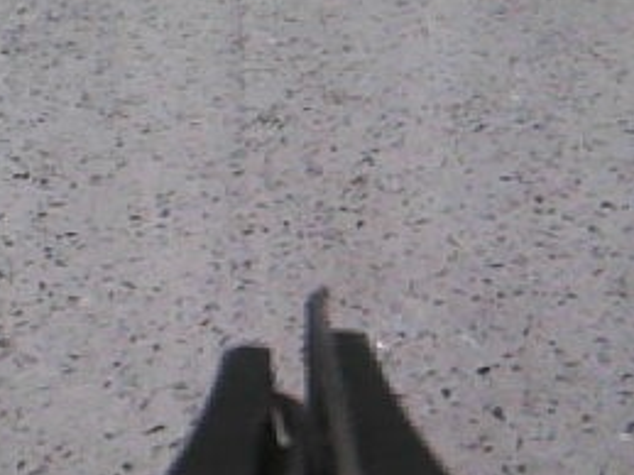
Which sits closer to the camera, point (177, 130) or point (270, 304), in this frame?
Point (270, 304)

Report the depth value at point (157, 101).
31.6 centimeters

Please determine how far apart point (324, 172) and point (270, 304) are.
5.1 centimeters

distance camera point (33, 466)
21.2 centimeters

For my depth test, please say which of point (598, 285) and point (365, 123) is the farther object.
Point (365, 123)

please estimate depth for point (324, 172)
29.0 centimeters

